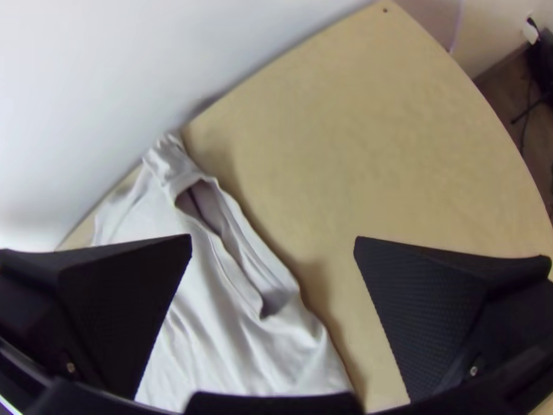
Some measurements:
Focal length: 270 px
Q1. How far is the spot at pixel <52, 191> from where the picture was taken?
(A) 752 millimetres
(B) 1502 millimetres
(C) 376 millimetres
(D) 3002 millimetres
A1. C

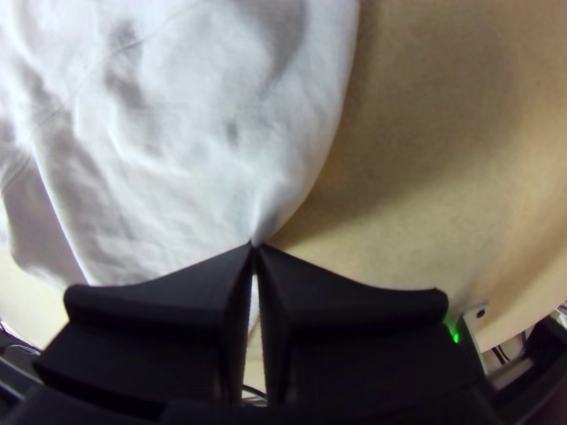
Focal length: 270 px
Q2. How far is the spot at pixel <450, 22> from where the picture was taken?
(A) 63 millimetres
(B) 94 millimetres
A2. A

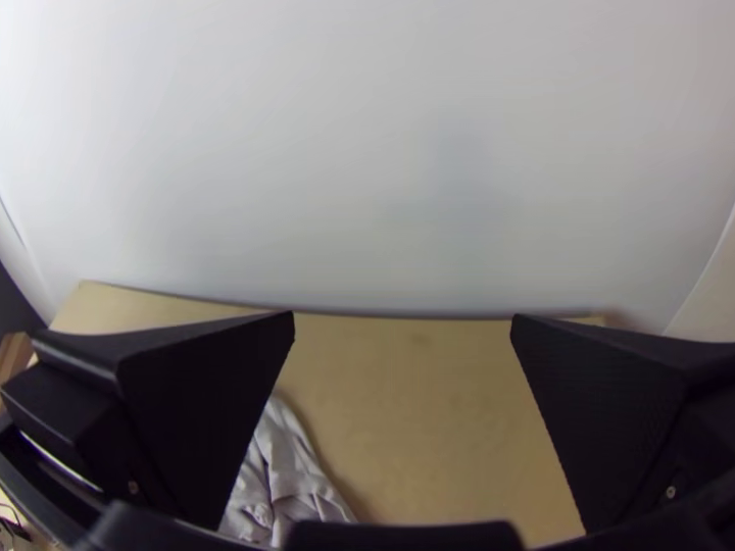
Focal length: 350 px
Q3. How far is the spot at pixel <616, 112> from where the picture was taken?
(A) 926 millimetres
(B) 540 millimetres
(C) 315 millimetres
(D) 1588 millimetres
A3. C

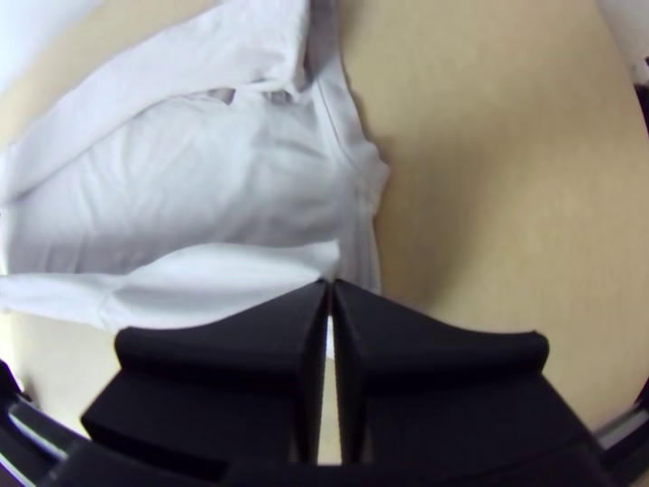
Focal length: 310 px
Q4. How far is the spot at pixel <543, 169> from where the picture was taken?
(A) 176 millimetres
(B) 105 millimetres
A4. A

